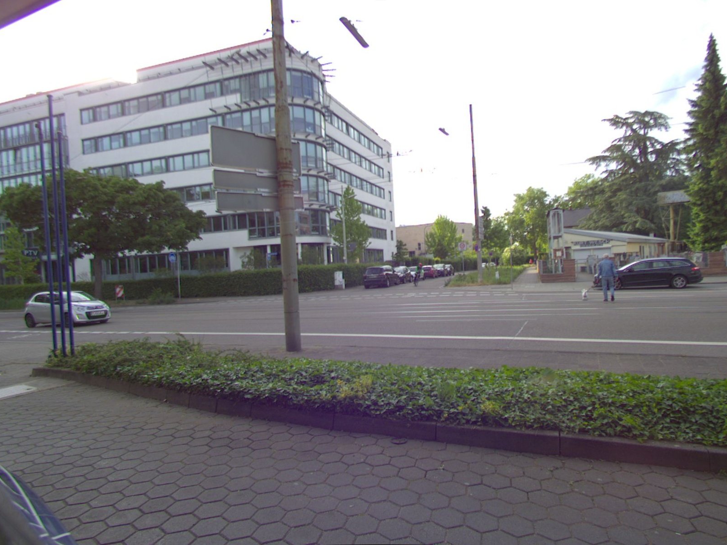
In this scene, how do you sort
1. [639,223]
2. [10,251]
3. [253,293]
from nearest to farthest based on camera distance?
[253,293] < [10,251] < [639,223]

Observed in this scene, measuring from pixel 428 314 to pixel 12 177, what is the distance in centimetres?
5682

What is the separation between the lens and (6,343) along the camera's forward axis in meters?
15.9

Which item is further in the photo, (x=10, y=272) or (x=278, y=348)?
(x=10, y=272)

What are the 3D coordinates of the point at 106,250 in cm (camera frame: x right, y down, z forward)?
(-1895, -156, 3430)

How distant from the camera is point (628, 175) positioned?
6916 cm

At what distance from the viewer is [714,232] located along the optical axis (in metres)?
37.1

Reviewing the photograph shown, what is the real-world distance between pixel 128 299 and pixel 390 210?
1755 inches

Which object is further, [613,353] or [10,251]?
[10,251]

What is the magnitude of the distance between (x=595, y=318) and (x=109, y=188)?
3176 centimetres

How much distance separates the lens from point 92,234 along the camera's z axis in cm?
3075

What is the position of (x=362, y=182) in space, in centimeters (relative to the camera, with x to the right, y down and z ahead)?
(-14, -1191, 6158)

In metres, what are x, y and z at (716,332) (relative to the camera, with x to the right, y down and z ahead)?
(7.41, 1.22, 9.19)

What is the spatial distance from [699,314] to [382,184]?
60385 mm

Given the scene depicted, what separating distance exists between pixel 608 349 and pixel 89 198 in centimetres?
3147

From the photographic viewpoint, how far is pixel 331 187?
5177 cm

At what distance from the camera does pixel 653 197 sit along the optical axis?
65008 millimetres

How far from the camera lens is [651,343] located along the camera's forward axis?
868cm

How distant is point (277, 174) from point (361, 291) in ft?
79.4

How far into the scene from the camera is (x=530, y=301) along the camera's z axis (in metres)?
18.1

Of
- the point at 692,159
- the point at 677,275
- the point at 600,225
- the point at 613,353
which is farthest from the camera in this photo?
the point at 600,225

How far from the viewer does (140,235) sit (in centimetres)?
3195

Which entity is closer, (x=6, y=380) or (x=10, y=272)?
(x=6, y=380)
